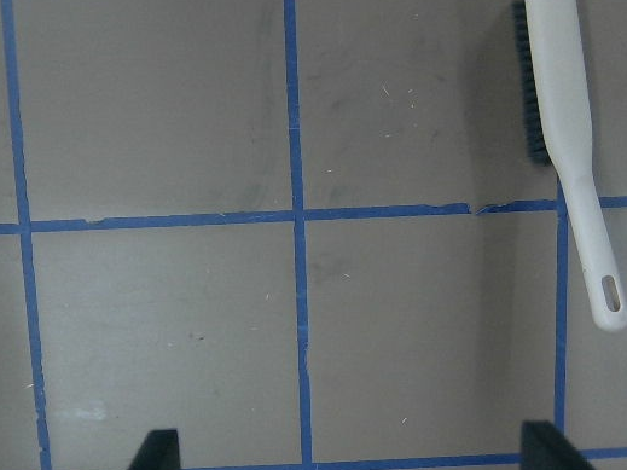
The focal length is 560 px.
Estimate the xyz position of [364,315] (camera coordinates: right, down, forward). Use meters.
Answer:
(0.046, 0.074, 0.515)

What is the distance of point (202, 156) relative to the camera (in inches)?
19.43

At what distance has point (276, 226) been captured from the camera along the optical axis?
503 millimetres

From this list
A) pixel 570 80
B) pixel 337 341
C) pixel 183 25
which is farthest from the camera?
pixel 337 341

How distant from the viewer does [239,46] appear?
0.484 metres

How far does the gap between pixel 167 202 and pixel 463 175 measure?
265 mm

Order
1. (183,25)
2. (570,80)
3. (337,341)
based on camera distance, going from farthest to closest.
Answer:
(337,341)
(183,25)
(570,80)

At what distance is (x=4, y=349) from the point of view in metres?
0.508

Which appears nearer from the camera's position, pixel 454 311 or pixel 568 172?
pixel 568 172

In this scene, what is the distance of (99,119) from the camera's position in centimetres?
48.7

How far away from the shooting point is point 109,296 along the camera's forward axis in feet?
1.658

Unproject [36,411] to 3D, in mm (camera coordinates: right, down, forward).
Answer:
(-258, 164, 516)

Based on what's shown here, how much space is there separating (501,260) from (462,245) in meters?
0.039

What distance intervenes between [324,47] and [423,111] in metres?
0.103

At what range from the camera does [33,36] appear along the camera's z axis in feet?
1.564

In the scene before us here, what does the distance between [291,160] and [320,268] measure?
10.1 cm

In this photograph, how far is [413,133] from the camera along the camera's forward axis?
0.498 meters

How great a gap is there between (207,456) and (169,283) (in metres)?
0.169

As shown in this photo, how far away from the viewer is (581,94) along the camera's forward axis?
1.472 feet

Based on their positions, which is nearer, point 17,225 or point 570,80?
point 570,80

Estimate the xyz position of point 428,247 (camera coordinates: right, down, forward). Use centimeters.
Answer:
(10.4, 1.1, 51.0)

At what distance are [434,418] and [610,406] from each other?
16.7cm

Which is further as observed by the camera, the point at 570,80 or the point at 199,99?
the point at 199,99
